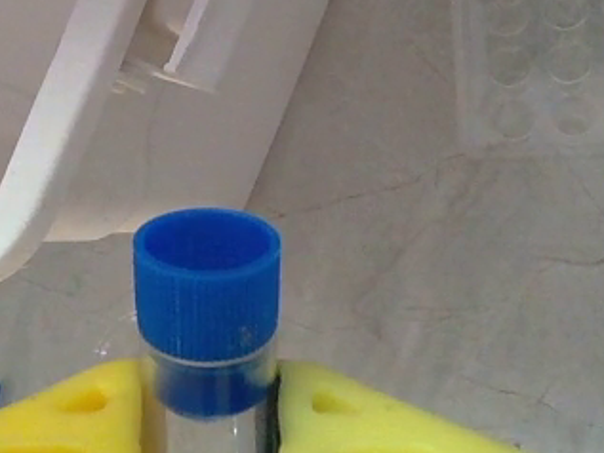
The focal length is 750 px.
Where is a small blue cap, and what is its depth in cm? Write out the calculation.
Pixel: (216, 294)
Edges: (136, 286), (279, 286)
Apparent span = 279 - 136 = 143 px
True span ≈ 1.4 cm
Distance from the camera = focal length * true span / apparent span = 750 * 1.4 / 143 = 7.3 cm
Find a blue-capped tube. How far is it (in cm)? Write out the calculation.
Pixel: (199, 374)
Edges: (149, 392), (271, 392)
Apparent span = 271 - 149 = 122 px
True span ≈ 1.3 cm
Distance from the camera = focal length * true span / apparent span = 750 * 1.3 / 122 = 8.0 cm
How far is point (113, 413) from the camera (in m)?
0.076
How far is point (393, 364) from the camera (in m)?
0.291
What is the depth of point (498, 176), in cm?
28.8
